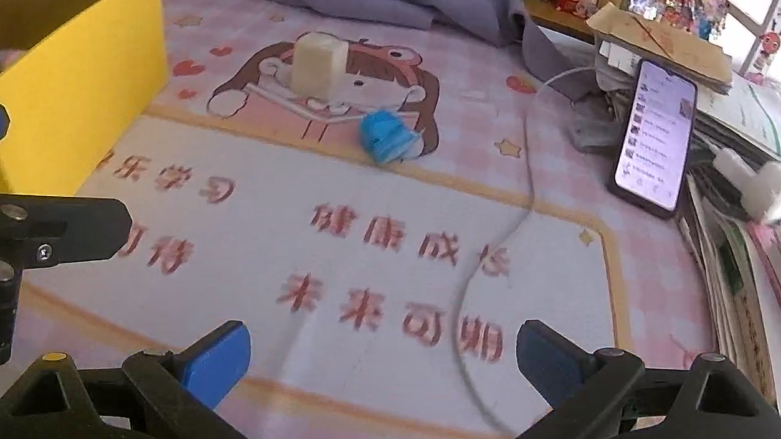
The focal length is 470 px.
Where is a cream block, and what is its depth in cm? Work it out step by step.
Position in the image: (317, 62)
Edge pixels: (312, 98), (324, 33)
Span in pixels = sqrt((324 - 312)**2 + (98 - 33)**2) = 66 px
Actual span ~ 5.8 cm
Depth = focal length * actual span / span in pixels = 470 * 5.8 / 66 = 41.3 cm
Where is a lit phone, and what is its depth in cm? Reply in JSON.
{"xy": [654, 131], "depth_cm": 38.3}
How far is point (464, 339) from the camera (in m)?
0.259
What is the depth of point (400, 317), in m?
0.264
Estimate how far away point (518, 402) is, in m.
0.234
